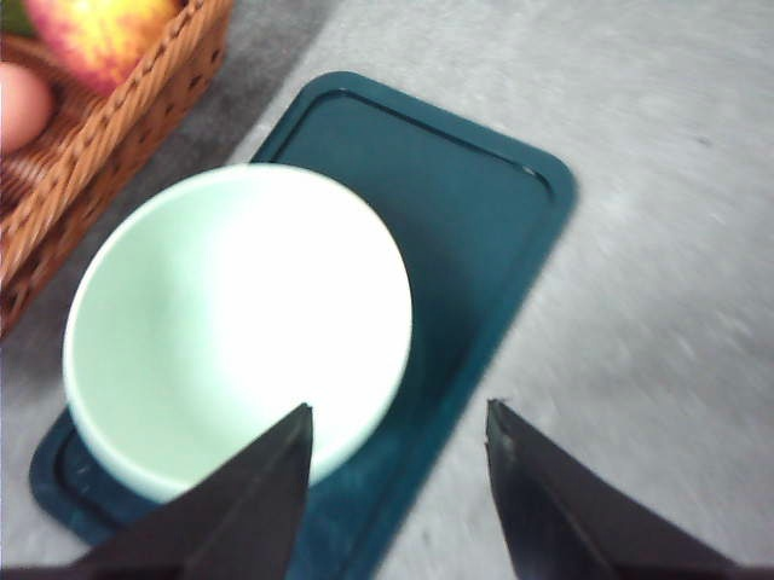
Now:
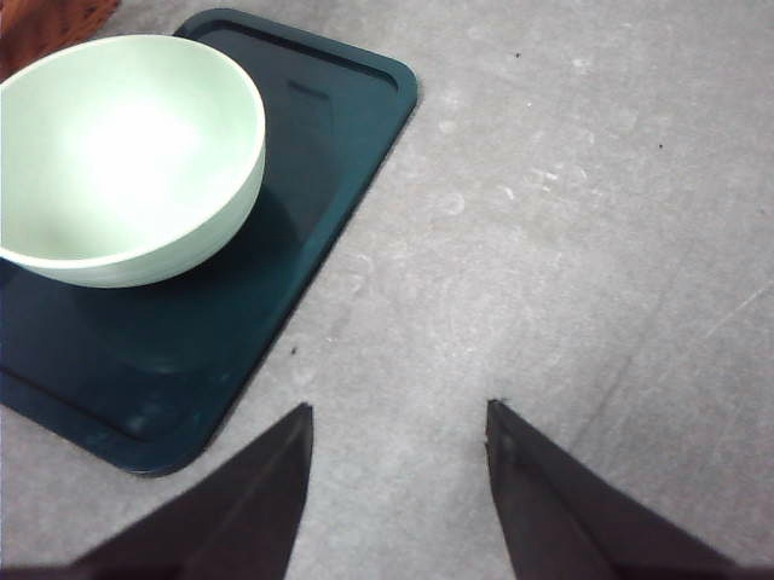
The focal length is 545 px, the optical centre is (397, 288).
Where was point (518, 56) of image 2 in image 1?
[705, 143]
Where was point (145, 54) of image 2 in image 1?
[271, 193]
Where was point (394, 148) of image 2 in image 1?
[546, 275]
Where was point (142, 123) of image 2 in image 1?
[264, 258]
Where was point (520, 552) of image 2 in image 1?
on the gripper
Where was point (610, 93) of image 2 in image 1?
out of view
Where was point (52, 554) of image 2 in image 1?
out of view
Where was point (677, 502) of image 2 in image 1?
out of view
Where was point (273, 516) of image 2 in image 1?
on the gripper
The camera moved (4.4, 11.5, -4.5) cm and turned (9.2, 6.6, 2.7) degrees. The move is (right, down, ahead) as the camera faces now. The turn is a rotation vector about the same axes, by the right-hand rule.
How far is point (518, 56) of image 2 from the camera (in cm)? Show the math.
Same point in image 1: (705, 143)
Lens distortion: small
With the camera's turn undone = (705, 143) rotated by (-9.2, -6.6, -2.7) degrees = (615, 227)
Shift in y = 227 - 56 = 171 px
Pixels from centre = 227 - 288 = -61 px
Depth = (focal length · move down - pixels from centre · move ahead) / shift = (545 · 11.5 - (-61) · (-4.5)) / 171 = (6267.5 - 274.5) / 171 = 5993 / 171 = 35.0 cm
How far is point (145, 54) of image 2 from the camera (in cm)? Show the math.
Same point in image 1: (271, 193)
Lens distortion: small
With the camera's turn undone = (271, 193) rotated by (-9.2, -6.6, -2.7) degrees = (203, 287)
Shift in y = 287 - 54 = 233 px
Pixels from centre = 287 - 288 = -1 px
Depth = (focal length · move down - pixels from centre · move ahead) / shift = (545 · 11.5 - (-1) · (-4.5)) / 233 = (6267.5 - 4.5) / 233 = 6263 / 233 = 26.9 cm
